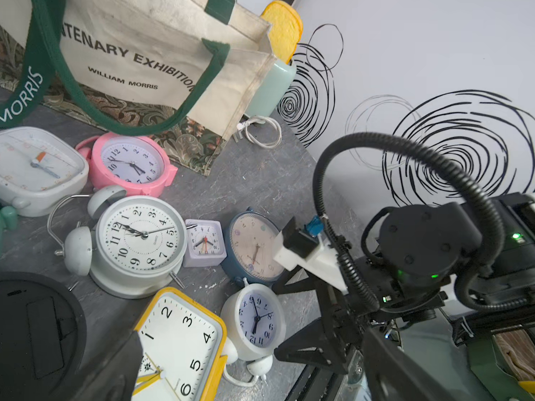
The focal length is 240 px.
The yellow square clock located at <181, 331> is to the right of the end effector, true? no
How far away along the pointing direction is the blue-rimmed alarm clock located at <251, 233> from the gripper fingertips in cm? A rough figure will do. 28 cm
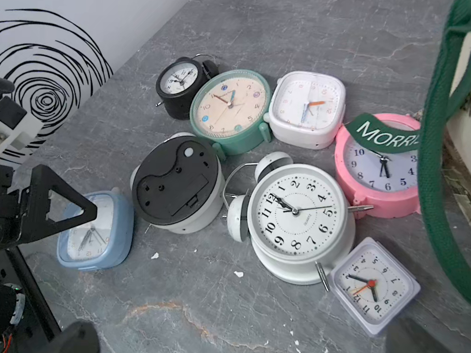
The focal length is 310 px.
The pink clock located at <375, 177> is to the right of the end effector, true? yes
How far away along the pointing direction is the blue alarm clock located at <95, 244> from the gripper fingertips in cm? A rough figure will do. 24 cm
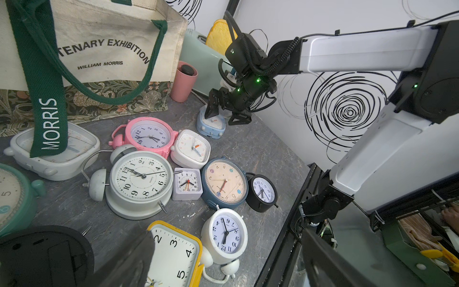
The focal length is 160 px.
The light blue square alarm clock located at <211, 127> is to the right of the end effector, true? no
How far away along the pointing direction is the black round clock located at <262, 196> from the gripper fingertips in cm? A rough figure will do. 25 cm
